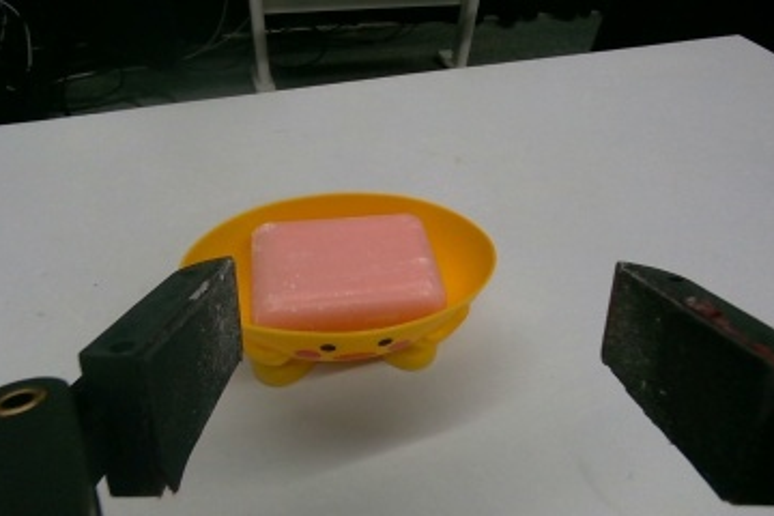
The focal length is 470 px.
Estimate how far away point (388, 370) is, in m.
0.219
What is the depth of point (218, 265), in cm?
8.9
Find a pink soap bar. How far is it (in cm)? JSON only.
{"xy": [347, 274], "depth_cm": 18.3}
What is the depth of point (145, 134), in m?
0.327
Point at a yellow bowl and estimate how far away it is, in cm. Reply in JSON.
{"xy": [282, 351], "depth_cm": 17.5}
